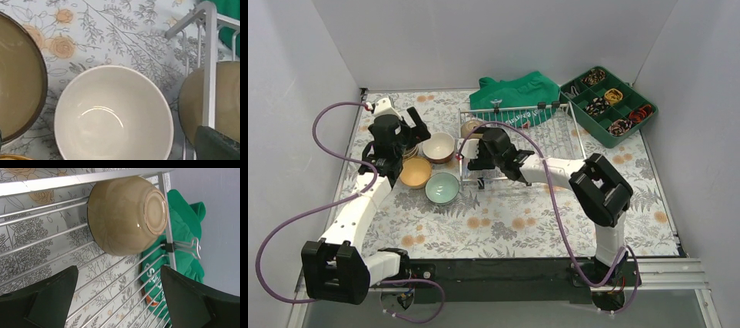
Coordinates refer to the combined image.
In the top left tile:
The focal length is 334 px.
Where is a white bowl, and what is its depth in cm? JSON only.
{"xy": [111, 124], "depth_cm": 36.0}
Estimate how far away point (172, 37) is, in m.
0.428
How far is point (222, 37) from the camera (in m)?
0.443
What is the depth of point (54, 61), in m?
0.370
